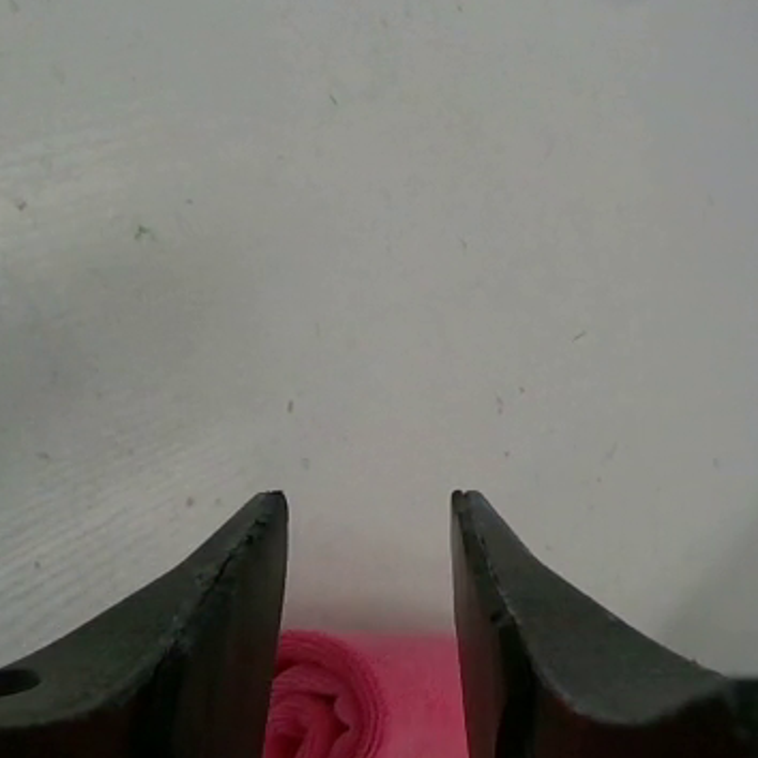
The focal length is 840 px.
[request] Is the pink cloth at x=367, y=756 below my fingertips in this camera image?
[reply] Yes
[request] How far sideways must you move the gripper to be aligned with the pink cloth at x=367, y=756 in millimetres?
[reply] Left by 4 mm
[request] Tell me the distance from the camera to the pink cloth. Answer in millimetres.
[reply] 211 mm
